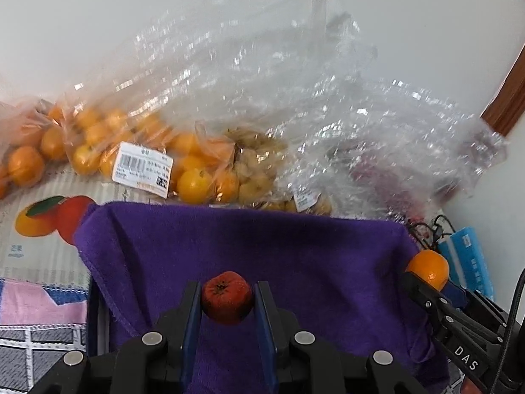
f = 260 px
[request] From the camera's view, which side of the small dark-red fruit at (227, 294) faces away from the large orange at (430, 265), left or right, so a sideways reach there won't hit the large orange at (430, 265)?
1: left
2: right
[reply] 1
[request] To bring the small dark-red fruit at (227, 294) toward the large orange at (430, 265), should the gripper drag it rightward in the image?
1: yes
2: no
[reply] 1
[request] For the large orange at (430, 265) and the small dark-red fruit at (227, 294) to be equally far from the camera by moving only the large orange at (430, 265), should the large orange at (430, 265) go away from the camera or toward the camera?
1: away from the camera
2: toward the camera
[reply] 2
